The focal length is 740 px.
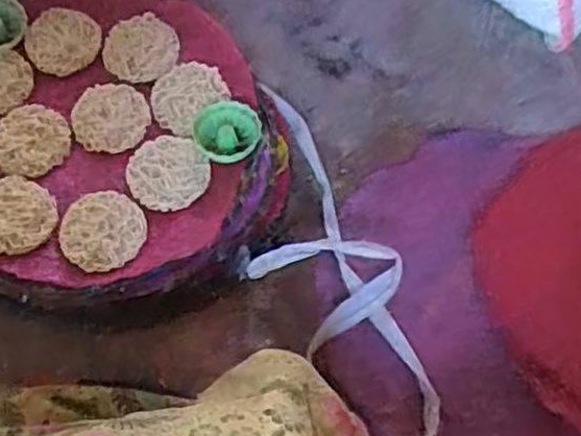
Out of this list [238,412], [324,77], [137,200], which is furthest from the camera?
[324,77]

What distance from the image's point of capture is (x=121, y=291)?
629mm

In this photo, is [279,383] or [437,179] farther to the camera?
[437,179]

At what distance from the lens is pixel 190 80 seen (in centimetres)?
72.1

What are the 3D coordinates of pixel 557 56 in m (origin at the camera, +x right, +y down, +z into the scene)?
(0.290, -0.178, 0.880)

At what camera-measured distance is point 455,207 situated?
76.5cm

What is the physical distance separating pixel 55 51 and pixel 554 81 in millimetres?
536

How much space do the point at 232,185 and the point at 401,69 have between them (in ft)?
0.901

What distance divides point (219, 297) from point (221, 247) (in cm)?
4.7

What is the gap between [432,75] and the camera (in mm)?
845

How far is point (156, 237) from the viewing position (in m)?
0.644

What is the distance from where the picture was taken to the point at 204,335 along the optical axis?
67.6 cm

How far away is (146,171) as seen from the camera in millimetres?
671

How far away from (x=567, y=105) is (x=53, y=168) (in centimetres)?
54.1

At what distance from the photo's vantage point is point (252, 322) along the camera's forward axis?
2.256ft

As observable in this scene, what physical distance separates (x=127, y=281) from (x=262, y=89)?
0.266m

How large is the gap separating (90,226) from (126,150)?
8.9 centimetres

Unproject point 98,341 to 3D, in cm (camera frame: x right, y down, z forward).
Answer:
(-17.9, 11.5, 66.5)

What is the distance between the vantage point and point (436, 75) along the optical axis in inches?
33.33

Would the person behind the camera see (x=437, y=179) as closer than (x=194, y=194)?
No

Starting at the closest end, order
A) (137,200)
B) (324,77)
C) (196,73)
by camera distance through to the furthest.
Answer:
(137,200), (196,73), (324,77)

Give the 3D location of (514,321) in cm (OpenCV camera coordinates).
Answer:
(19.6, 9.3, 69.6)

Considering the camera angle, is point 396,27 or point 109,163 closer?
point 109,163
